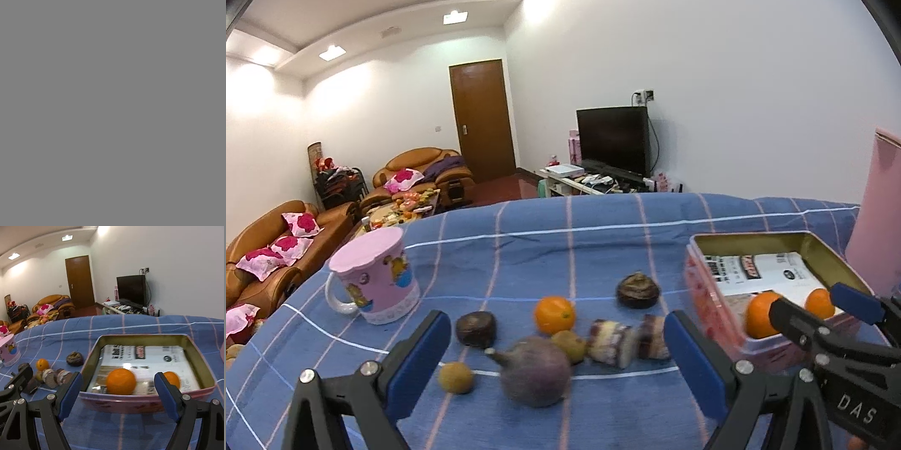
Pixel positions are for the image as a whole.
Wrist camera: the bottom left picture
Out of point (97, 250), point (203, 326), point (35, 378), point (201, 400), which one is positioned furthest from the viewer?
point (97, 250)

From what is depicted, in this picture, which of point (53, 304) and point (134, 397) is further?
point (53, 304)

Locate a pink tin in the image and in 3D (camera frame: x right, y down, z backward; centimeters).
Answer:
(148, 403), at (4.3, 7.8, -11.6)

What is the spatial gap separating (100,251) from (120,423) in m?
3.69

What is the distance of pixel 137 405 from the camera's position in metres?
0.12

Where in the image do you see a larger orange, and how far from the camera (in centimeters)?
(120, 384), 15.3 centimeters

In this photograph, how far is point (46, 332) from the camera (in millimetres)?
340

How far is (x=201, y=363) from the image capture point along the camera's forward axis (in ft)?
0.49

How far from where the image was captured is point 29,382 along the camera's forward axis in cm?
16.9

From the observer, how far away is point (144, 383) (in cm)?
18.3

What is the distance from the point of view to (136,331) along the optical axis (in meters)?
0.28

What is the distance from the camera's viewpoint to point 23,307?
3.03 m

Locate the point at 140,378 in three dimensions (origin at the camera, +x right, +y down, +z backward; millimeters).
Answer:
(52, 74, -194)

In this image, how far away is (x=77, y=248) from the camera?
3.21m

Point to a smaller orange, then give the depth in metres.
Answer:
[172,379], 0.144 metres

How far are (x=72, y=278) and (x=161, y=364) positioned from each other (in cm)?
441.6

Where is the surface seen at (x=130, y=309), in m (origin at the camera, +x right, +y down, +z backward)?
(0.270, -0.420, -1.641)

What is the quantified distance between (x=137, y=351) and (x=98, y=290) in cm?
400.8

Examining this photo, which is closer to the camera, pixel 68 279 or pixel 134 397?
pixel 134 397

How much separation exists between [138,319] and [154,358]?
116mm
